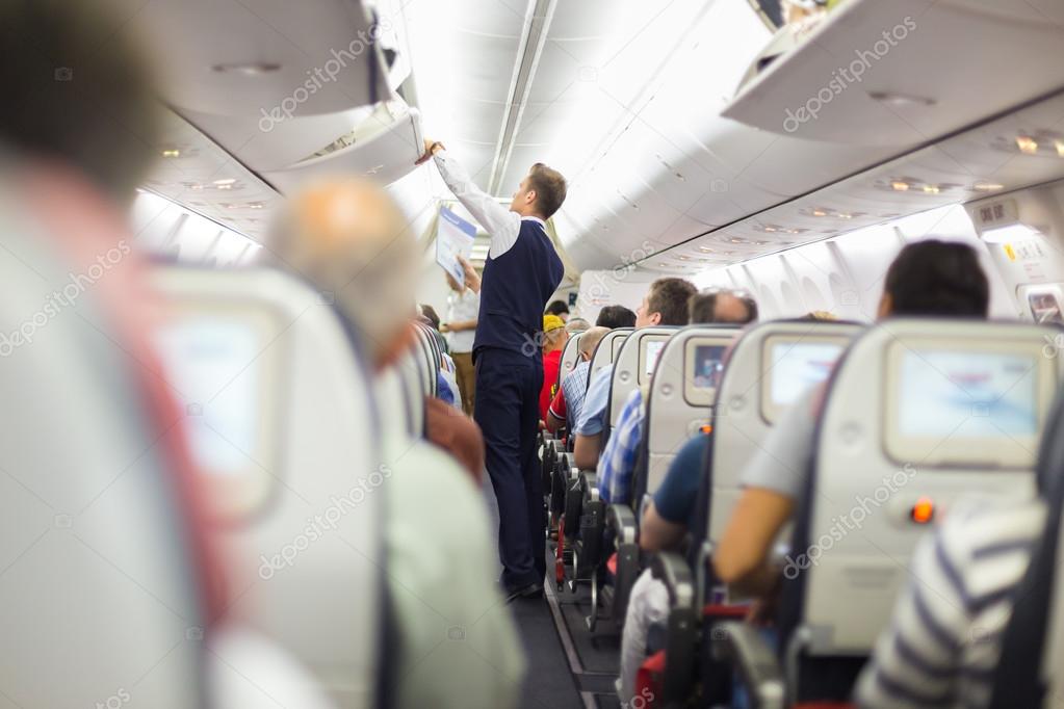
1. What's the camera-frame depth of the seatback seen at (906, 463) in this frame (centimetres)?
234.6 centimetres.
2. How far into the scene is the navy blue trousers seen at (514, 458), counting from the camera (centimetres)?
The navy blue trousers seen at (514, 458) sits about 456.6 centimetres away.
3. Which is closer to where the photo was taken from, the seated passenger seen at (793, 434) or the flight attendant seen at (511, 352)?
The seated passenger, it seems.
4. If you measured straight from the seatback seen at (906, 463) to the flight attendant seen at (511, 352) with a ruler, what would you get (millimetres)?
Roughly 2225 millimetres.
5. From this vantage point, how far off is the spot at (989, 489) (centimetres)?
234.6 centimetres from the camera.
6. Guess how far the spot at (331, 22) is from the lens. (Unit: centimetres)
Its depth is about 192.2 centimetres.
